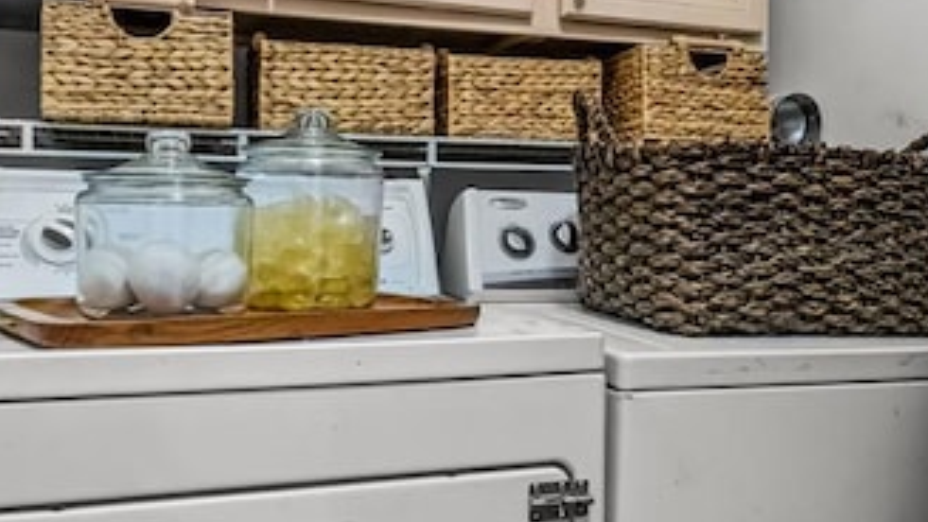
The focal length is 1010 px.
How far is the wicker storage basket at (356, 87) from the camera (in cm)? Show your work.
Edge pixels: (255, 83), (436, 95)
Real span ≈ 30.9 cm
Span in the image = sqrt((436 - 255)^2 + (95 - 83)^2) = 181 px
Depth = focal length * real span / span in the image = 1010 * 30.9 / 181 = 172.4 cm
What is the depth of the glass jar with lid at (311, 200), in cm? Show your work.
Edge pixels: (311, 111), (311, 311)
Real span ≈ 23.6 cm
Span in the image = 311 - 111 = 200 px
Depth = focal length * real span / span in the image = 1010 * 23.6 / 200 = 119.2 cm
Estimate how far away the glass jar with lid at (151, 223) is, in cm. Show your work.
Edge pixels: (162, 132), (160, 315)
Real span ≈ 20.1 cm
Span in the image = sqrt((162 - 160)^2 + (315 - 132)^2) = 183 px
Depth = focal length * real span / span in the image = 1010 * 20.1 / 183 = 110.9 cm
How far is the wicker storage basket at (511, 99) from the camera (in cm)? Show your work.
Edge pixels: (440, 96), (599, 101)
Real span ≈ 28.4 cm
Span in the image = sqrt((599 - 440)^2 + (101 - 96)^2) = 159 px
Depth = focal length * real span / span in the image = 1010 * 28.4 / 159 = 180.4 cm
